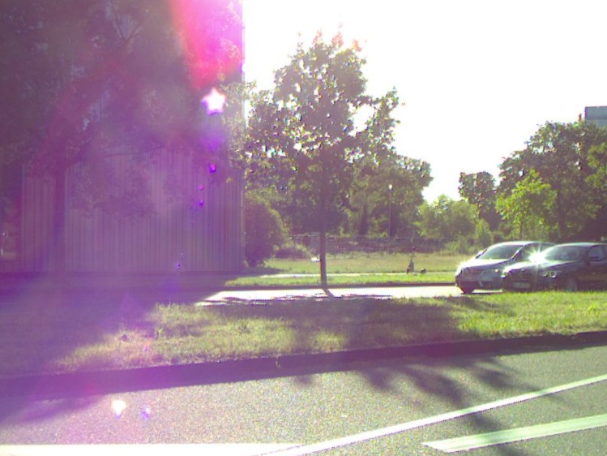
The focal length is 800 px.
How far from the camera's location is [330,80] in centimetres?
2936

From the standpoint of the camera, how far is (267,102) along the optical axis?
26.9m

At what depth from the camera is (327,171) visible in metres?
28.6

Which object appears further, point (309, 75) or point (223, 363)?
point (309, 75)

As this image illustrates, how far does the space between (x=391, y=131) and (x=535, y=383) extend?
74.2ft

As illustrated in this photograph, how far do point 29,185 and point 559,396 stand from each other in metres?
25.1

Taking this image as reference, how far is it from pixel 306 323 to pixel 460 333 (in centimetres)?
192

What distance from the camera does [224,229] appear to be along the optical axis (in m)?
34.8

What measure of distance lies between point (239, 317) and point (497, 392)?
154 inches

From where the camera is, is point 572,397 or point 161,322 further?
point 161,322

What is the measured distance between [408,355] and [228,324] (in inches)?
87.4

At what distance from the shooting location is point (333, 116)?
91.5 feet

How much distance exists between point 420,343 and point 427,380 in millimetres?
2013

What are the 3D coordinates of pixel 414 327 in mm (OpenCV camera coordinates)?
(1329, 1174, 10144)

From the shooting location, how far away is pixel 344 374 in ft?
26.0

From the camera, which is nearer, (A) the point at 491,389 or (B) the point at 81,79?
(A) the point at 491,389

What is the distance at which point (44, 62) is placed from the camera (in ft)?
68.4

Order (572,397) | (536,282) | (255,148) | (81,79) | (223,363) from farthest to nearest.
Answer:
(255,148) > (81,79) > (536,282) > (223,363) > (572,397)

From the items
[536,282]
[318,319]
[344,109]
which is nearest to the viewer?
[318,319]

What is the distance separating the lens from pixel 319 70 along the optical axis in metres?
27.6

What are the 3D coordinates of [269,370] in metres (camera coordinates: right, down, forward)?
(-0.36, 1.37, 8.03)

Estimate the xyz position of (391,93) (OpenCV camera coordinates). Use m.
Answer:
(3.15, -4.78, 30.46)

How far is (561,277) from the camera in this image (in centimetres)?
2146
